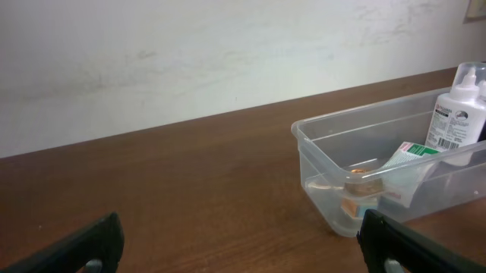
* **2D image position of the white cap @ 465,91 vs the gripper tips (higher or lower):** higher
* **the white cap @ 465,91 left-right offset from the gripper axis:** right: 29 cm
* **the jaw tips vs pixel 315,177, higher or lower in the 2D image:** lower
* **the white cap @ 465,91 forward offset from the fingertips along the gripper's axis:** 25 cm
